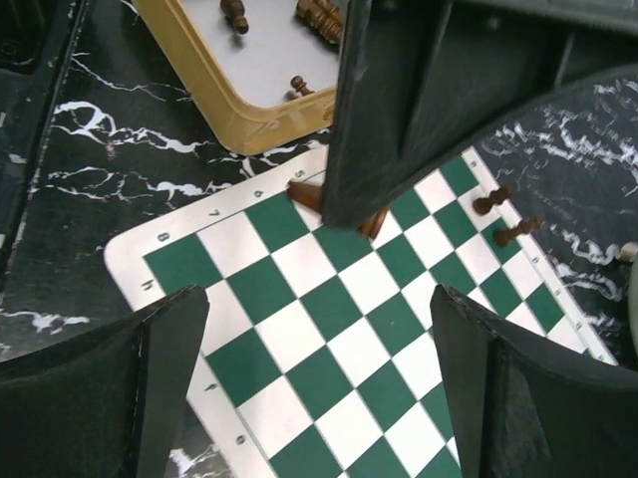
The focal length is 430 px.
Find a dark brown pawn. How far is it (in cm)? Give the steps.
Position in the image: (482, 204)
Edge pixels: (475, 209), (513, 190)
Apparent span = sqrt((513 - 475)^2 + (209 - 190)^2) = 42 px
Real span: about 3.9 cm
Depth = focal length * real span / apparent span = 430 * 3.9 / 42 = 39.9 cm
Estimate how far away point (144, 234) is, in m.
0.28
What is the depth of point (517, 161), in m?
0.45
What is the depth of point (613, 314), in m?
0.44
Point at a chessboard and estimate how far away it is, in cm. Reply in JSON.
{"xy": [318, 400], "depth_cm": 28.6}
